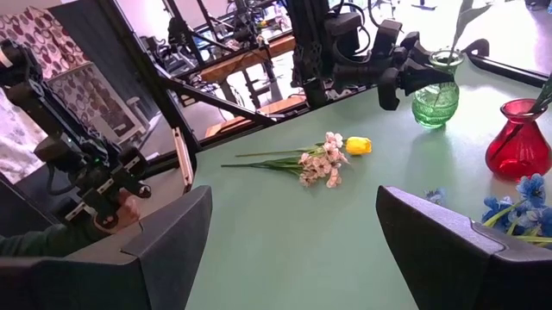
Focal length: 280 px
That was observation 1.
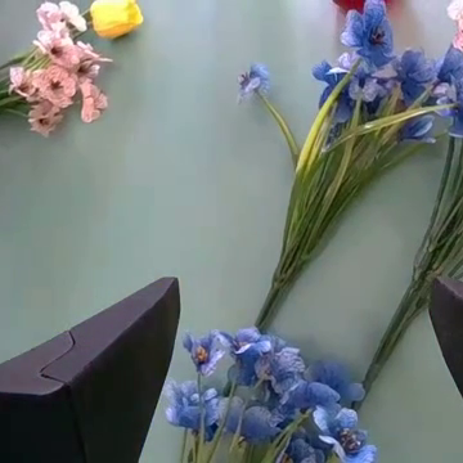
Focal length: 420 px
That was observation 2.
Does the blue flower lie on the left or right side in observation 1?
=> right
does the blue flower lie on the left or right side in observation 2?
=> right
